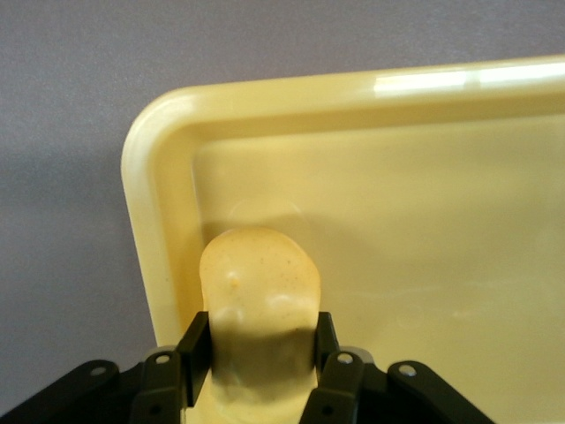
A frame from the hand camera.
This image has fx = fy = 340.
The nearer to the camera, of the spot at (165, 193) and the potato near (259, 306), is the potato near (259, 306).
The nearer to the camera, of the spot at (132, 122) and the spot at (289, 302), is the spot at (289, 302).
The nearer to the camera, of the spot at (203, 130) and the spot at (392, 342), is the spot at (203, 130).
Going straight from the potato near (259, 306) to the spot at (203, 130) covers nine centimetres.
The actual distance between the spot at (132, 122) and the spot at (289, 302) is close to twelve centimetres.
